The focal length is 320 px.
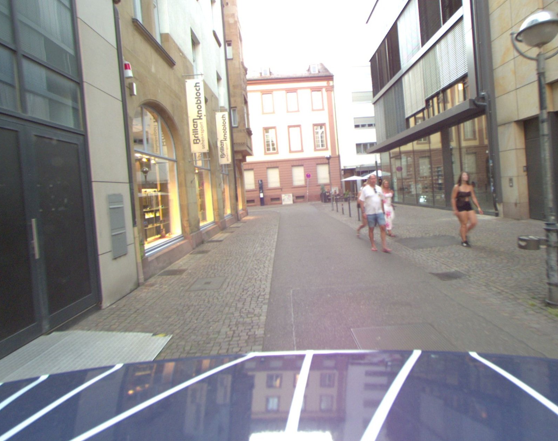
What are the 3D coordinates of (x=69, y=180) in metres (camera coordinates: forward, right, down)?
(4.27, -2.60, -0.52)

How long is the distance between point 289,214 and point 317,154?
49.4ft

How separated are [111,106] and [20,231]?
2.52 m

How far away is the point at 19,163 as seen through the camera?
352 cm

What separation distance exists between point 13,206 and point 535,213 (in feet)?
38.8

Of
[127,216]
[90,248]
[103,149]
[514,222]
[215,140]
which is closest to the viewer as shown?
[90,248]

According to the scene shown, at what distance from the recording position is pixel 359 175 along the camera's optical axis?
3418 cm

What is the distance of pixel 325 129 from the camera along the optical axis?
33.7 metres

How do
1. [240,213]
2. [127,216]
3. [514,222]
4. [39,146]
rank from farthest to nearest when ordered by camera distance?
[240,213] > [514,222] > [127,216] > [39,146]

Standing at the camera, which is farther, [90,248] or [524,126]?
[524,126]

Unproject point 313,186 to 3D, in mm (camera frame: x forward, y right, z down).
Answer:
(34409, 3989, -3749)

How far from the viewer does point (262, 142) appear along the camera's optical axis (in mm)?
34149

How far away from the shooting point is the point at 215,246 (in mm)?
10518

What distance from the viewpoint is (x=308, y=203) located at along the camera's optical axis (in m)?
31.7

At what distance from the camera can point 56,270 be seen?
159 inches

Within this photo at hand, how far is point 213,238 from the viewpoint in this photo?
11.8 meters

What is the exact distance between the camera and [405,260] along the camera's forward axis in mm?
6942

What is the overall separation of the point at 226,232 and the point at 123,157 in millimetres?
8324

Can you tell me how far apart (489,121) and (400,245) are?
18.1 feet

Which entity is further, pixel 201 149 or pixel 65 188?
pixel 201 149

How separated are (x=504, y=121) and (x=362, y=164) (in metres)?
25.0

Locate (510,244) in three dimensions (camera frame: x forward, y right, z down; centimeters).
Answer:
(712, 555, 58)

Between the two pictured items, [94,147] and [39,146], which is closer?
[39,146]
